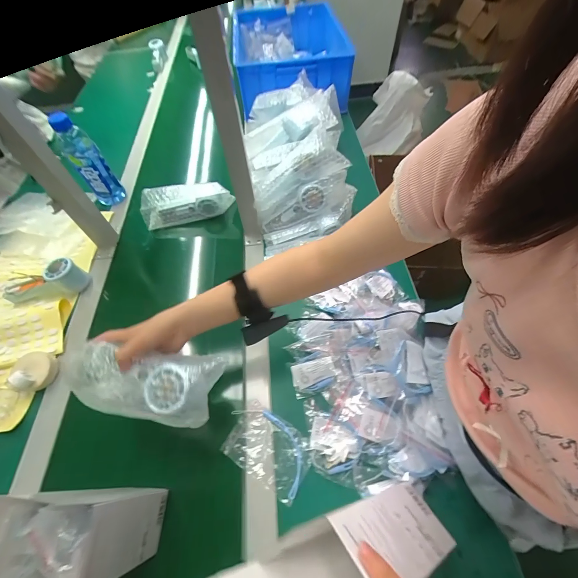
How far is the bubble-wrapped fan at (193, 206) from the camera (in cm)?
68.4
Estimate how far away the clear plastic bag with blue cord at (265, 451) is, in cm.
44.4
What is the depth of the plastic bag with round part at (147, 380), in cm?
37.7
